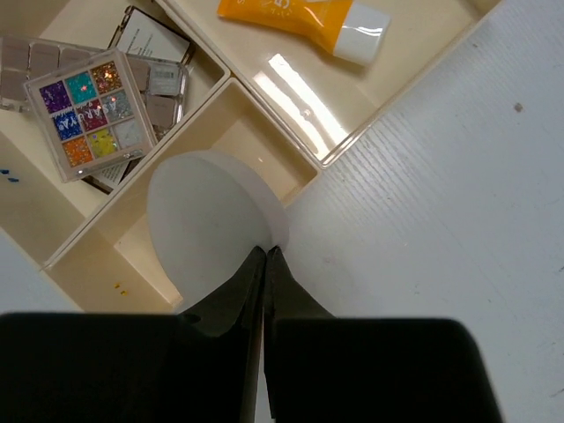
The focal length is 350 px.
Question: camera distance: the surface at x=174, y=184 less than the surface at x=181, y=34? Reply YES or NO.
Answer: YES

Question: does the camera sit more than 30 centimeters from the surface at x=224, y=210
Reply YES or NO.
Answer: NO

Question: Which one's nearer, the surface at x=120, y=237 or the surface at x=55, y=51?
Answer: surface at x=55, y=51

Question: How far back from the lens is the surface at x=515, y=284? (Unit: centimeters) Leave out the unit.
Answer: 26.7

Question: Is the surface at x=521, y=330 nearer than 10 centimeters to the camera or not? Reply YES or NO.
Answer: NO

